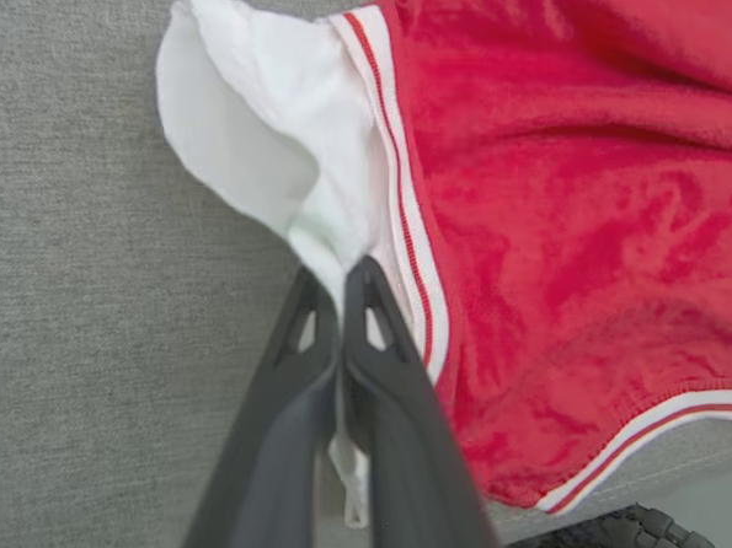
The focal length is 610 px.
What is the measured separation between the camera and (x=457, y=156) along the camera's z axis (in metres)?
0.20

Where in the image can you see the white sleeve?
(261, 121)

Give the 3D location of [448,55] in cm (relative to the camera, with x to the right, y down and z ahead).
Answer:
(2.7, -7.4, 20.0)

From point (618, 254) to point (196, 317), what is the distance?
15.2 cm

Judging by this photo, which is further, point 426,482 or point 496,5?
point 496,5

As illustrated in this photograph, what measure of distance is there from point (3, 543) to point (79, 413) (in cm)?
3.9

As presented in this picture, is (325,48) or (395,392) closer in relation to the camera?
(395,392)

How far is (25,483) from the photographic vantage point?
157 millimetres

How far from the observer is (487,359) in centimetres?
20.2

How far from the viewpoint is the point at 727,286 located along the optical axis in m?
0.24

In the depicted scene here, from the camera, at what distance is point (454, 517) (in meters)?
0.06

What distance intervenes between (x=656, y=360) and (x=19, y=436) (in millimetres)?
225

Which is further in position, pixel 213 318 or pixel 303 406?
pixel 213 318

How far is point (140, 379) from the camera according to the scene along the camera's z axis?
0.550 feet

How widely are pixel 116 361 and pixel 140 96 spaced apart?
7.6cm

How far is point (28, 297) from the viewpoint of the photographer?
0.15 metres

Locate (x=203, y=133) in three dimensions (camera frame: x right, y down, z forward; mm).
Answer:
(-39, -34, 141)

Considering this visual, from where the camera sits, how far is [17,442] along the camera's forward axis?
155 millimetres
